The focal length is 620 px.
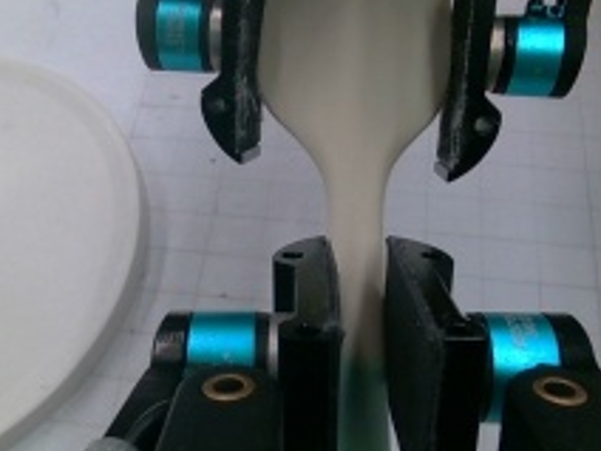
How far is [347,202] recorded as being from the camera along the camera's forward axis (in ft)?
0.321

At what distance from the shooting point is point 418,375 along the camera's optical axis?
7.8cm

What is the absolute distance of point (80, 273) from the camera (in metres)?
0.254

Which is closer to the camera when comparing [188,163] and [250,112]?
[250,112]

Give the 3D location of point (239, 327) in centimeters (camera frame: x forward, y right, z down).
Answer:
(7.6, -0.8, 1.3)

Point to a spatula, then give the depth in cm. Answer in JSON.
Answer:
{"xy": [355, 49], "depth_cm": 11.0}

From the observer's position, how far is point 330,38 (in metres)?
0.112

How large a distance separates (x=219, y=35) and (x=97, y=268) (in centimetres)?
16.2

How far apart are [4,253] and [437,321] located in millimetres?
234

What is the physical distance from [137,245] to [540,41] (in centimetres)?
18.8

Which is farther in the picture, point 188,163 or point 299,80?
point 188,163

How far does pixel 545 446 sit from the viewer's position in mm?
60

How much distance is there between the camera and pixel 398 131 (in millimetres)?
103

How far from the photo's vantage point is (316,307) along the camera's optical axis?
78 mm

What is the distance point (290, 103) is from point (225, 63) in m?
0.014

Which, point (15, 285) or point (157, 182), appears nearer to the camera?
point (15, 285)

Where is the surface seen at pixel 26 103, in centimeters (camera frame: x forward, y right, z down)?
(29.9, -13.2, -5.8)

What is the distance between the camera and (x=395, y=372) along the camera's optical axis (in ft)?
0.287
